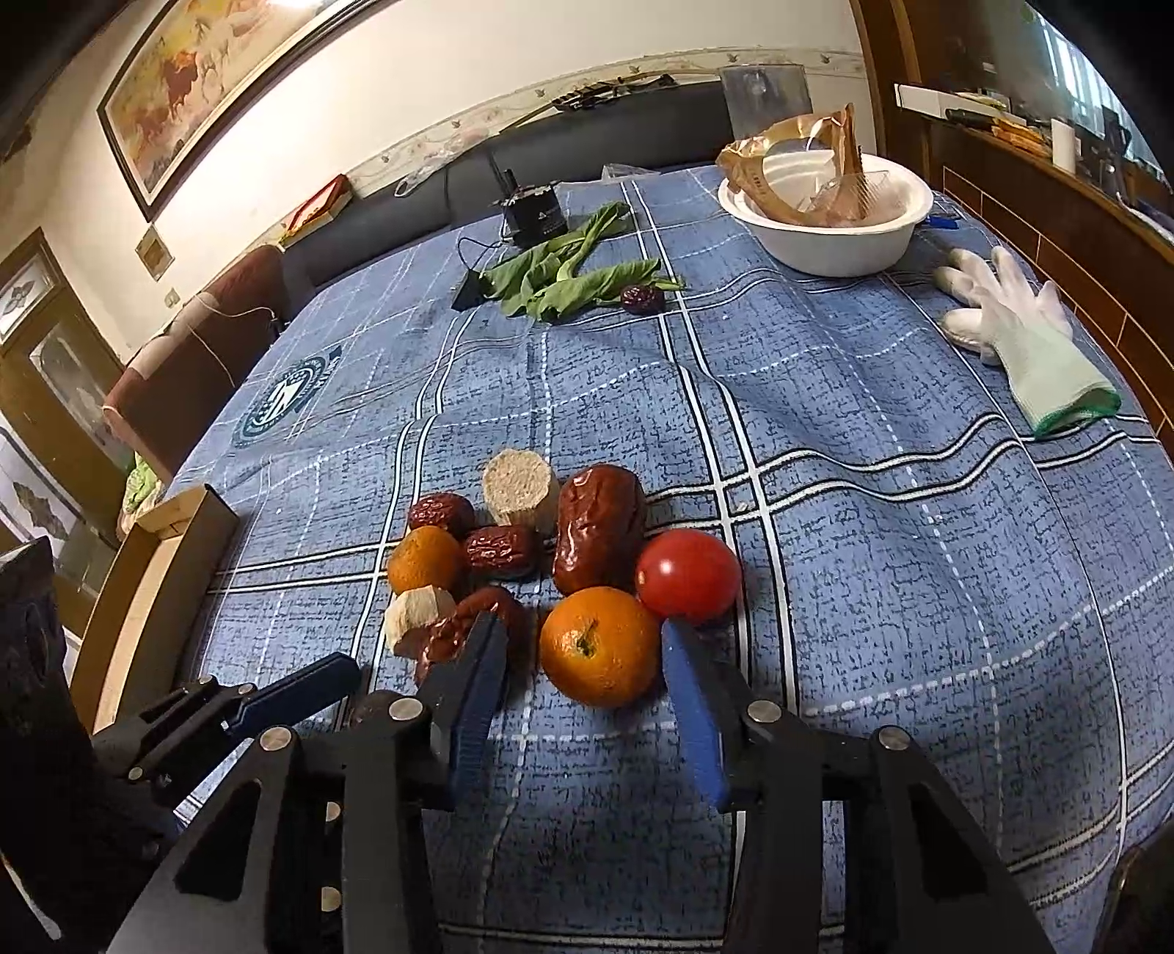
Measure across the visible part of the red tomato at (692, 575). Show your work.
Actual span ≈ 3.1 cm
Endpoints: (638, 562), (739, 588)
Span in pixels = √((739 − 638)² + (588 − 562)²) = 104 px
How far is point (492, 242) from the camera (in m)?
0.449
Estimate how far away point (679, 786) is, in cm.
10.6
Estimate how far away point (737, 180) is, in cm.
21.6
